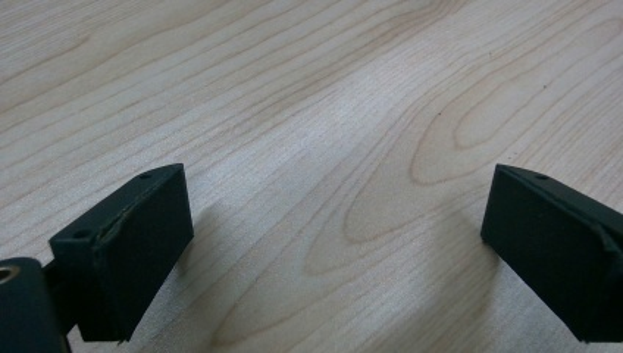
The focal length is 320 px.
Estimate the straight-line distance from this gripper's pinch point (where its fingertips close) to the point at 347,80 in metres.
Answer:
0.046

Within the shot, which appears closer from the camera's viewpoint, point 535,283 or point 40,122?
point 535,283

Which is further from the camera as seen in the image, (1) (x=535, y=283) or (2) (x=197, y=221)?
(2) (x=197, y=221)

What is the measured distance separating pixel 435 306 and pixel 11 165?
5.67 inches

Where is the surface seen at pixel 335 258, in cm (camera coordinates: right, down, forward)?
(0.7, 2.4, 9.4)

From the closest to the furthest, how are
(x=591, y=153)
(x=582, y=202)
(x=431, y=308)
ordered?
(x=582, y=202)
(x=431, y=308)
(x=591, y=153)

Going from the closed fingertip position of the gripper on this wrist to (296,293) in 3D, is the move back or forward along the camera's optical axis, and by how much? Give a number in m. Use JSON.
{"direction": "back", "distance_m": 0.023}

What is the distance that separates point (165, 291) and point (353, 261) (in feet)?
0.180

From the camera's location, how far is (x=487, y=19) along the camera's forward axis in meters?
0.140

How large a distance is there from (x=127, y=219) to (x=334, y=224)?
0.057 metres

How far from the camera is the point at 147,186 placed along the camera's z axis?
0.234 ft

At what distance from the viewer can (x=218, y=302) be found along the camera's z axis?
89mm

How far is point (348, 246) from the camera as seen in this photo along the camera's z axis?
9.6 centimetres

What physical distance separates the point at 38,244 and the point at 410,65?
142mm

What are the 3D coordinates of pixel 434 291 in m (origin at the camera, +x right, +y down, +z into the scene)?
(0.035, 0.033, 0.090)

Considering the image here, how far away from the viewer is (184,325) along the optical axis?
8.7 centimetres

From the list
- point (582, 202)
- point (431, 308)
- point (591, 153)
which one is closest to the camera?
point (582, 202)

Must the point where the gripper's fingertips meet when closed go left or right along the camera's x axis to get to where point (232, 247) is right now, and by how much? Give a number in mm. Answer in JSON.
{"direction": "left", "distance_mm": 33}

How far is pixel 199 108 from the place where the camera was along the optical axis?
117mm

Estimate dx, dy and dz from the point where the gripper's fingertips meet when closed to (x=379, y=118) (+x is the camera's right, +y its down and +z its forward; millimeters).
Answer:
(15, -29, 2)

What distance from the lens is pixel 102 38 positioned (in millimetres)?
133

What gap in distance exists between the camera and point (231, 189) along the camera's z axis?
0.340 feet

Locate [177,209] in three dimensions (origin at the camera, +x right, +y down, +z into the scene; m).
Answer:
(-0.033, 0.008, 0.079)

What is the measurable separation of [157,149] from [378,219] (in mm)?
78

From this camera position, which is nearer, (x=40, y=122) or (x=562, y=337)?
(x=562, y=337)

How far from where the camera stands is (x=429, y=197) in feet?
0.336
